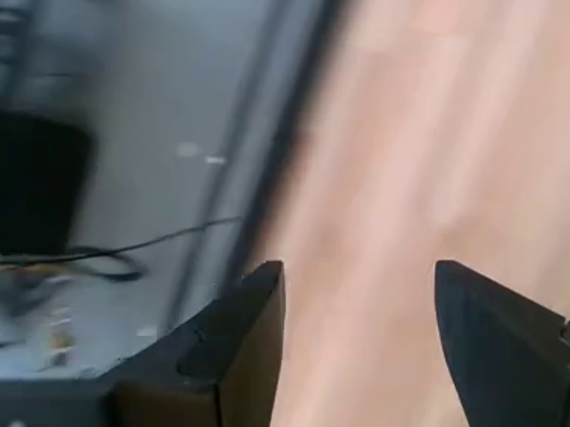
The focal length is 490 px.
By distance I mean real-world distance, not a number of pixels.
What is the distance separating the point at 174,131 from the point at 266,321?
2011 millimetres

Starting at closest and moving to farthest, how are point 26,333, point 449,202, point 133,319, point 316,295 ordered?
point 449,202 → point 316,295 → point 133,319 → point 26,333

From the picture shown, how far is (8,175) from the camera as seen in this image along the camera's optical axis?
7.043 ft

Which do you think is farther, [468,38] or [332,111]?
[332,111]

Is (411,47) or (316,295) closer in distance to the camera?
(411,47)

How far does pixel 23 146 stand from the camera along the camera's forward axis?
2.177 meters

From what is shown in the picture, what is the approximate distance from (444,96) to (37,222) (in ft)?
7.472

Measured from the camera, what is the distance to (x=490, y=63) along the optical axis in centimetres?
30.8

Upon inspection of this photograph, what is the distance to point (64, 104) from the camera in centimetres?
266.1

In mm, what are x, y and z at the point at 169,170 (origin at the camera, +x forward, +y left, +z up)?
(1993, 456, 171)

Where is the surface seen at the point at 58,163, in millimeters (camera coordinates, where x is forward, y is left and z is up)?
(2286, 1020, 228)

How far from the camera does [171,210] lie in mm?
1953

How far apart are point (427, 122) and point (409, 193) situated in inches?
2.01

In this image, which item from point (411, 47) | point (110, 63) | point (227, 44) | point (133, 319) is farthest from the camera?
point (110, 63)

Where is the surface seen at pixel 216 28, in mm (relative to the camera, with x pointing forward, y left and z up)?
(1915, 264, 722)

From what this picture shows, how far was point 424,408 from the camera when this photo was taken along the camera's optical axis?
0.312 m

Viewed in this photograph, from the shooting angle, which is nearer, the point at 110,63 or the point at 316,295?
the point at 316,295

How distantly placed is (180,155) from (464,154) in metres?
1.740

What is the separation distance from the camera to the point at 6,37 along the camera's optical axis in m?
2.539

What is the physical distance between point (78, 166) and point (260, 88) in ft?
3.649

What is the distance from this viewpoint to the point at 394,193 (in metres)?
0.344

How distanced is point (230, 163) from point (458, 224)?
1.499 metres

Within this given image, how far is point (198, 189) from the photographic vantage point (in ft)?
6.109
